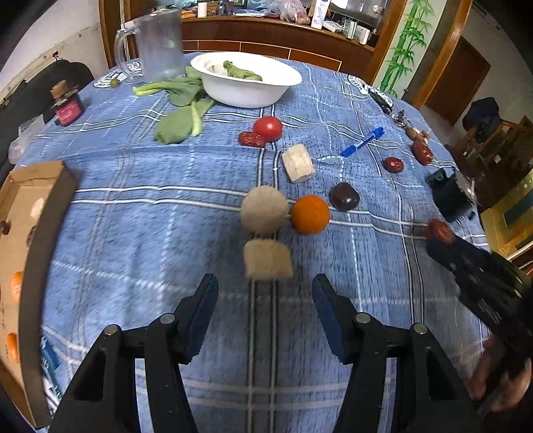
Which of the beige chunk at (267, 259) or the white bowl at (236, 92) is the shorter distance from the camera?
The beige chunk
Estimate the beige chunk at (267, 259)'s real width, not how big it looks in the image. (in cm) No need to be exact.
3 centimetres
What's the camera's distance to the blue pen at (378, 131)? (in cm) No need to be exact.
26 centimetres
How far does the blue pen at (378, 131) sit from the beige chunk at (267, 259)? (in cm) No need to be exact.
28 centimetres
